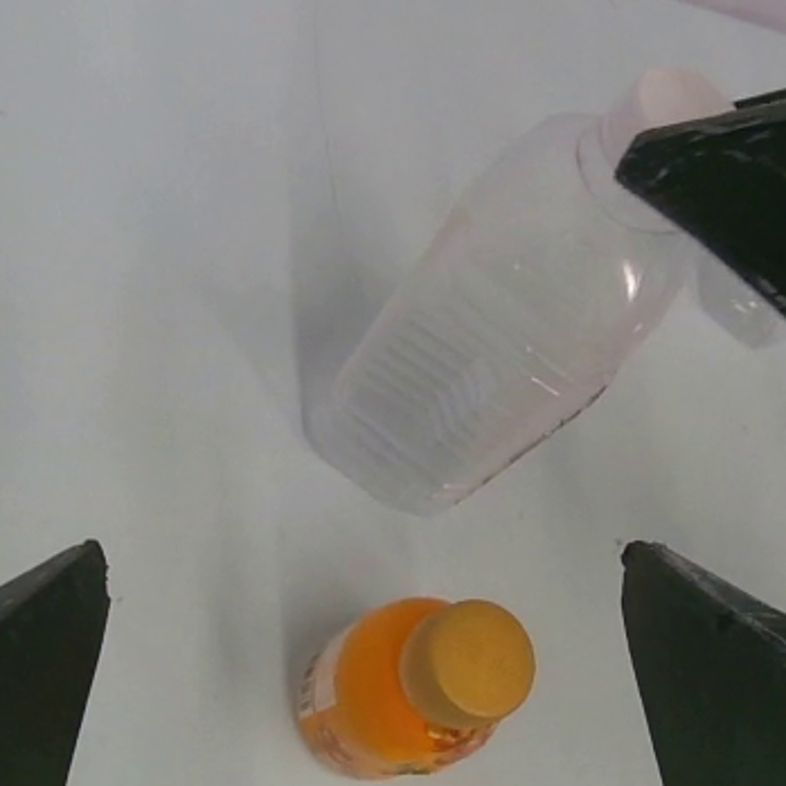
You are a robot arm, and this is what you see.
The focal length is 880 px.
Prompt: Would moving the gripper leftward in the image take it from the largest bottle seen at <548, 275> toward the small orange bottle seen at <417, 683>?
Response: yes

Prompt: If someone looked at this image through the back of the sheet, on which side of the small orange bottle seen at <417, 683> would they see the largest bottle seen at <548, 275>, right or left?
Response: left

